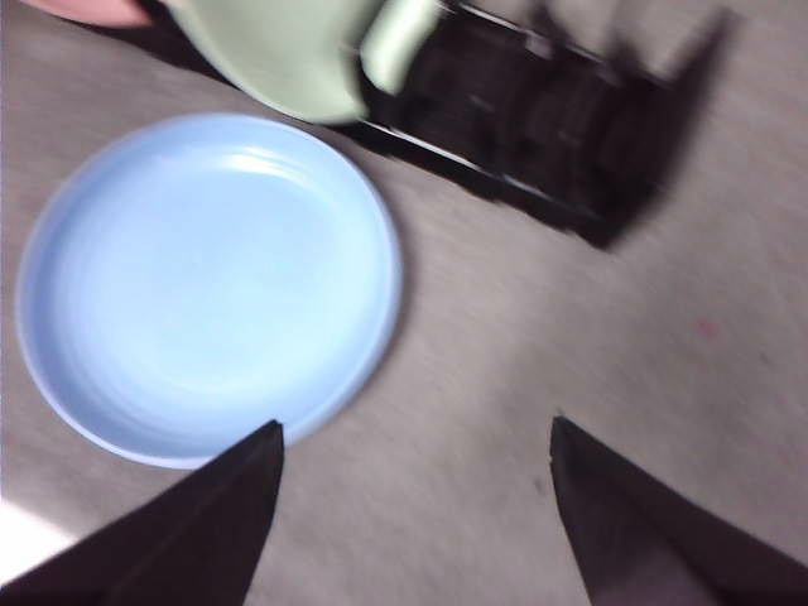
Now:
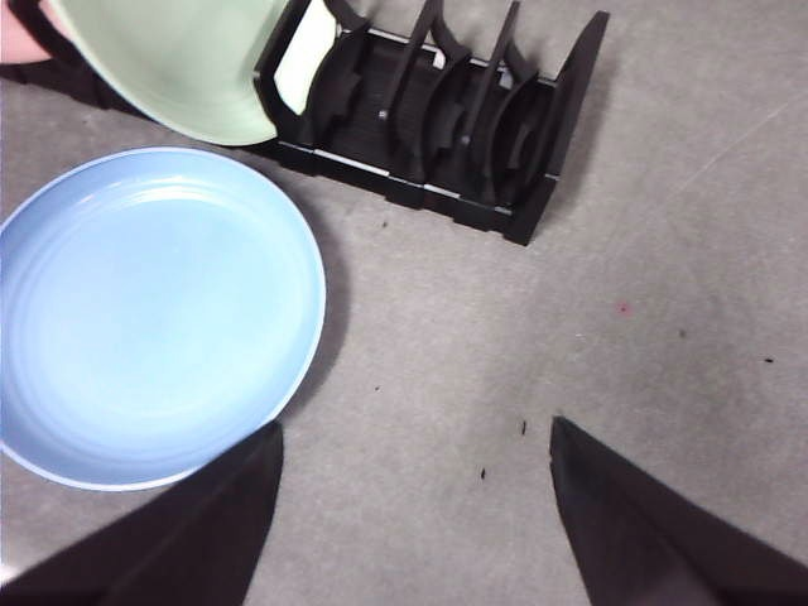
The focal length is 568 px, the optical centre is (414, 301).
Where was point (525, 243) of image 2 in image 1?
[606, 248]
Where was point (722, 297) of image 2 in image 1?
out of view
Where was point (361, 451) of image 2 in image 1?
[415, 449]
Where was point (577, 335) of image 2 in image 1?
[653, 352]
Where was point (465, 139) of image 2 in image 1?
[561, 134]
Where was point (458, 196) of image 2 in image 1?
[541, 193]
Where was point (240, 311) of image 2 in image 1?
[303, 291]
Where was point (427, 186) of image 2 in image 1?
[508, 179]
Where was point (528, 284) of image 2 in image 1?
[604, 293]
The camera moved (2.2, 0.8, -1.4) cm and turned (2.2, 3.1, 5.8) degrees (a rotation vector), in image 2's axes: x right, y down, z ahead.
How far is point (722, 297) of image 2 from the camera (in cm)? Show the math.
Match in image 1: out of view, so can't triangulate
Depth by eye ≈ 35.5 cm
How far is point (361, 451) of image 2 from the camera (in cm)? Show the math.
Match in image 1: (415, 449)
Lens distortion: small
Without the rotation = (415, 449) rotated by (-2.2, -3.1, -5.8) degrees = (400, 473)
Parallax in x = 400 - 361 = 39 px
Pixels from centre = 400 - 414 = -14 px
Depth = (focal length * move right - pixels from centre * move ahead) / parallax = (568 * 2.2 - (-14) * (-1.4)) / 39 = (1249.6 - 19.6) / 39 = 1230 / 39 = 31.5 cm
